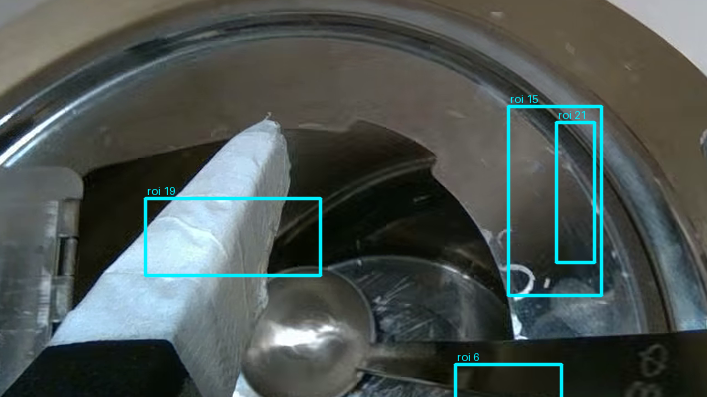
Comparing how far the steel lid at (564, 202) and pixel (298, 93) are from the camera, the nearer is the steel lid at (564, 202).
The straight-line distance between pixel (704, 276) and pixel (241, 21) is 165 mm.
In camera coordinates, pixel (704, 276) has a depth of 142 mm.
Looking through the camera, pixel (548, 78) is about 179 mm away.
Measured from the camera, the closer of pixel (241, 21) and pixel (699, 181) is pixel (699, 181).
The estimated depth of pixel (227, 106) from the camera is 196 mm.
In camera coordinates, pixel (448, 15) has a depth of 195 mm.
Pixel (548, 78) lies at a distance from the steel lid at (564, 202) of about 43 mm.
